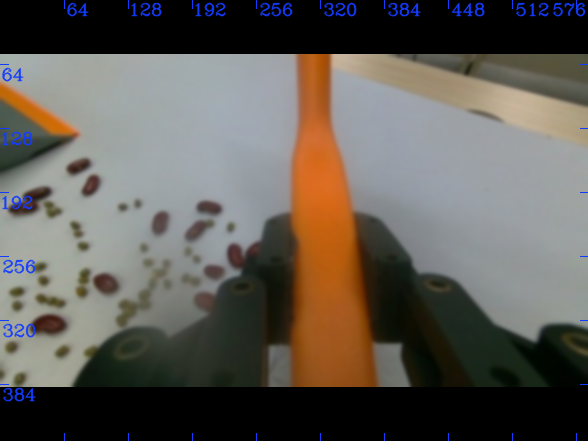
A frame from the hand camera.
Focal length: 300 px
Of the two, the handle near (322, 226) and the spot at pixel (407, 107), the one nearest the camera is the handle near (322, 226).
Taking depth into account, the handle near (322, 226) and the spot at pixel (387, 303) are 1.0 in apart.
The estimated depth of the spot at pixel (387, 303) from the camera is 3.0 in.
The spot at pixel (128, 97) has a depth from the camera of 10.8 in.
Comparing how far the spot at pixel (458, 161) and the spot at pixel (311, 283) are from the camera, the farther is the spot at pixel (458, 161).
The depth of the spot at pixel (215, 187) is 8.1 in.
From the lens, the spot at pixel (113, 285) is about 6.3 in away.
